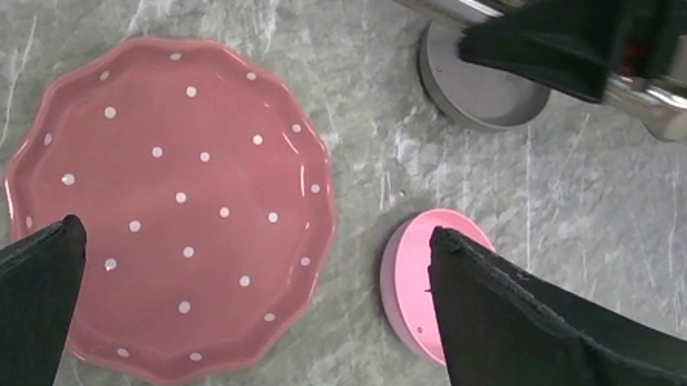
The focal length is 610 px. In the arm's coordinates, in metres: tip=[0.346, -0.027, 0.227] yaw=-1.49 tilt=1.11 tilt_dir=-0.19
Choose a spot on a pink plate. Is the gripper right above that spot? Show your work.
Pink plate: pixel (186, 158)
Where the gripper would land: (86, 250)
Error right in the image: about 0.052 m
Error up in the image: about 0.056 m
Image right, in the arm's axes = (cos(yaw), sin(yaw)) = (cos(-1.49), sin(-1.49)) = (0.081, -0.997)
Image up, in the arm's axes = (-sin(yaw), cos(yaw)) = (0.997, 0.081)
Move = error right * image right + error up * image up = 0.052 * (0.081, -0.997) + 0.056 * (0.997, 0.081) = (0.060, -0.047) m
Target = tip + move = (0.346, -0.027) + (0.060, -0.047) = (0.406, -0.074) m
Distance to move = sqrt(0.060^2 + (-0.047)^2) = 0.076 m
Lined up (within 0.02 m)? 0.076 >= 0.02, so no
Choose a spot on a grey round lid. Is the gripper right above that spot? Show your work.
Grey round lid: pixel (482, 99)
Where the gripper would land: (86, 250)
Error right in the image: about 0.298 m
Error up in the image: about 0.126 m
Image right, in the arm's axes = (cos(yaw), sin(yaw)) = (cos(-1.49), sin(-1.49)) = (0.081, -0.997)
Image up, in the arm's axes = (-sin(yaw), cos(yaw)) = (0.997, 0.081)
Move = error right * image right + error up * image up = 0.298 * (0.081, -0.997) + 0.126 * (0.997, 0.081) = (0.150, -0.287) m
Target = tip + move = (0.346, -0.027) + (0.150, -0.287) = (0.496, -0.314) m
Distance to move = sqrt(0.150^2 + (-0.287)^2) = 0.324 m
Lined up (within 0.02 m)? 0.324 >= 0.02, so no
